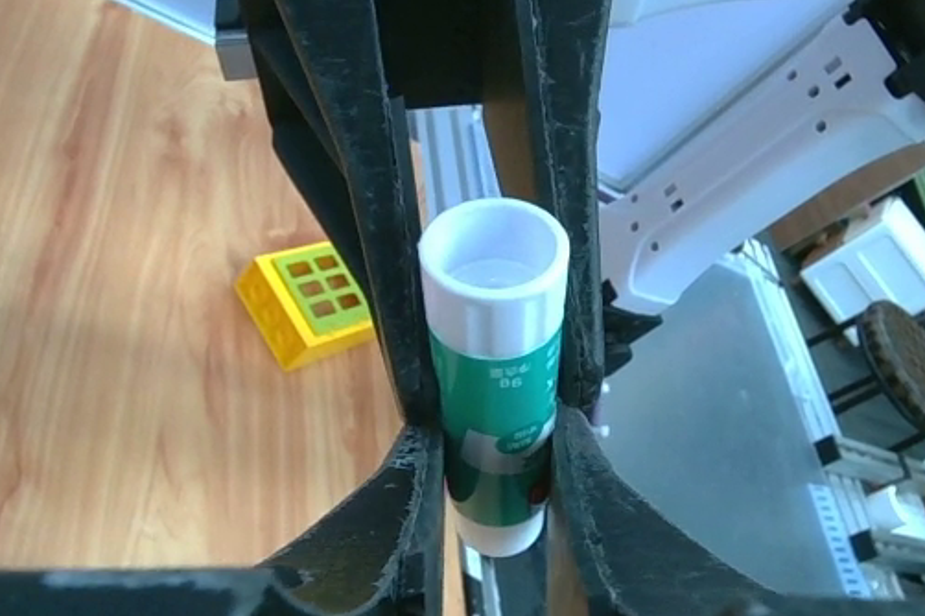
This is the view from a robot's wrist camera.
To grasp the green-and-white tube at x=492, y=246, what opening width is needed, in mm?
About 17 mm across.
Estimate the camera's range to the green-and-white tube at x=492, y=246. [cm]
Roughly 10.6 cm.
